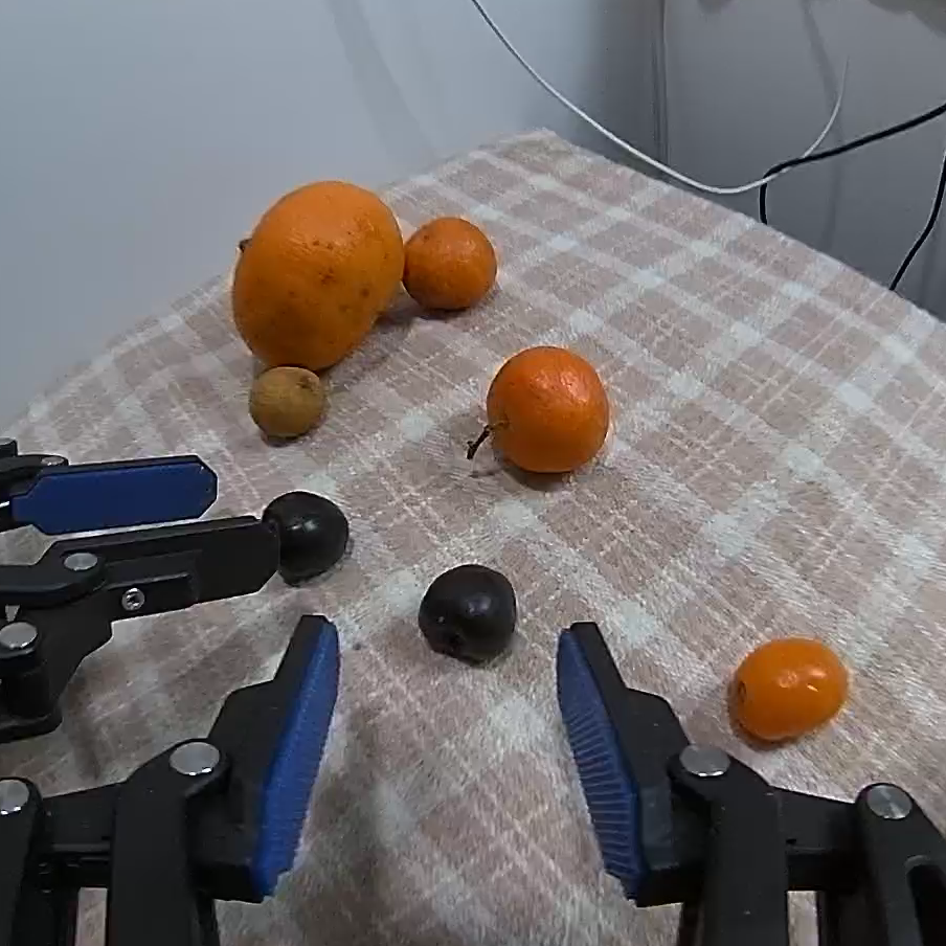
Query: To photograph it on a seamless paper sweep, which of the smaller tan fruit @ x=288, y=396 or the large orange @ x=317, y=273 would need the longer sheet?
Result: the large orange
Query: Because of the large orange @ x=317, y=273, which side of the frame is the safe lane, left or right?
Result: right
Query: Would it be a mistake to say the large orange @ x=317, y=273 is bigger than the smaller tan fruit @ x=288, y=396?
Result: no
